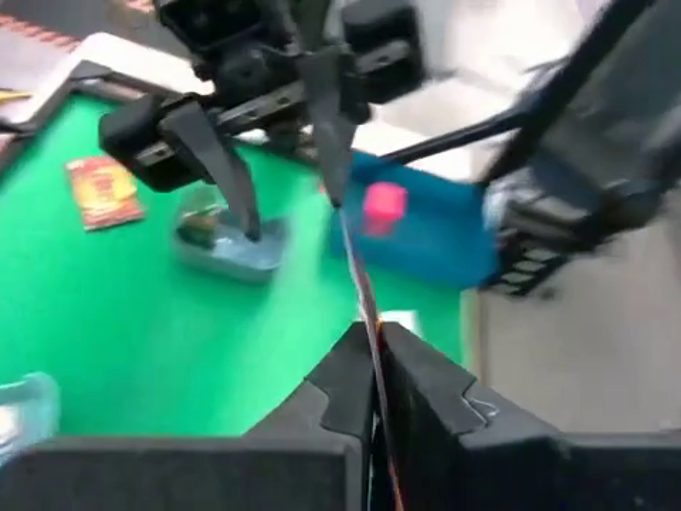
> What is the distance between the spot at x=460, y=232 and the spot at x=23, y=277, measured point to point? Use cm. Leave out the unit.
66
> Is it the case that the spot at x=460, y=232 lies farther from the camera than the spot at x=84, y=20? (yes/no)
no
> Please compare the spot at x=23, y=277 and the spot at x=434, y=215 and say which is nearer to the camera.
spot at x=23, y=277
> Is the camera more than 40cm away from the spot at x=288, y=64? (yes/no)
no
> At what distance from the camera does the spot at x=620, y=229 appear? Use cm. Leave out the unit.
83
